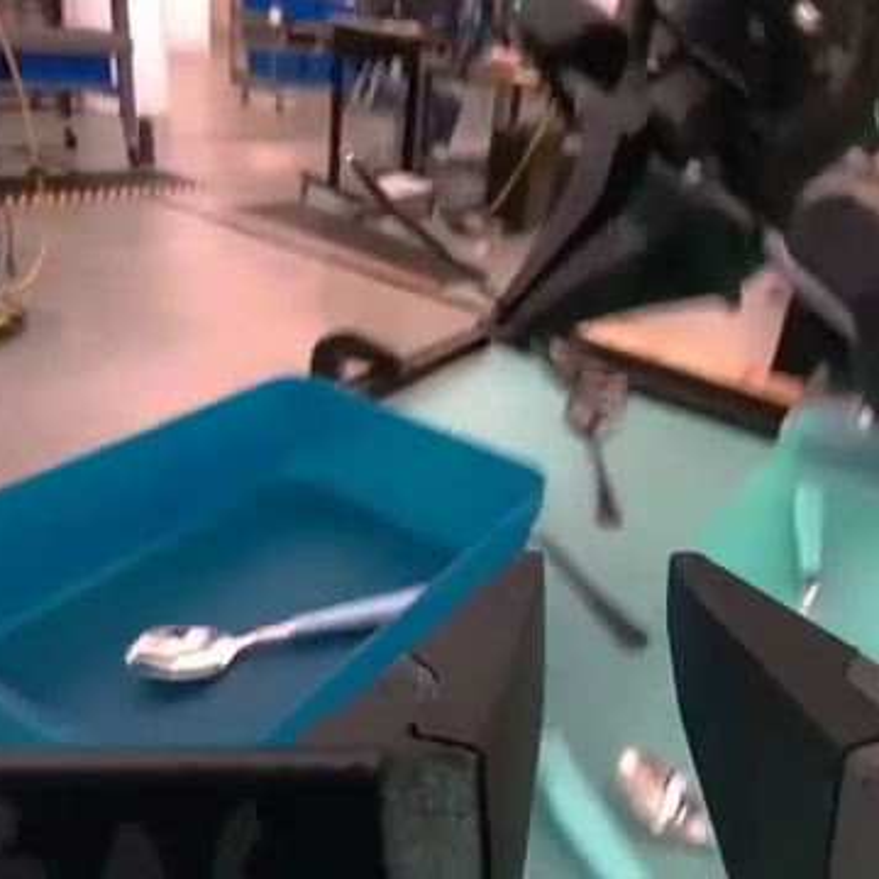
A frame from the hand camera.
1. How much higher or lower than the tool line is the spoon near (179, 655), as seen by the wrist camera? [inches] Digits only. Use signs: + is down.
5.8
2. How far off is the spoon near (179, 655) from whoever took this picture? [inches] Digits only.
13.4
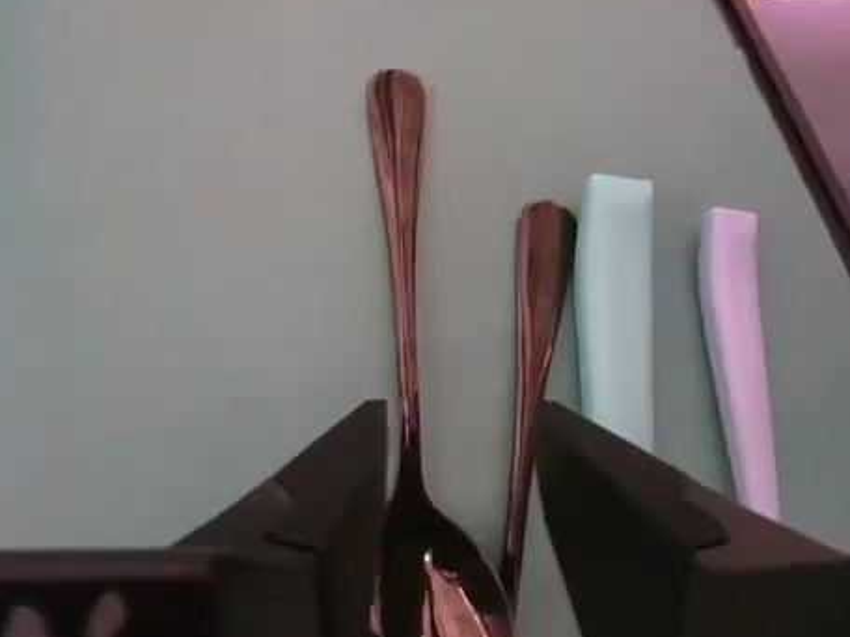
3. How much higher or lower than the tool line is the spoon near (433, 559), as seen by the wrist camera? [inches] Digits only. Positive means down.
1.4
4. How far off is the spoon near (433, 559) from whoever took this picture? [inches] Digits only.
5.0
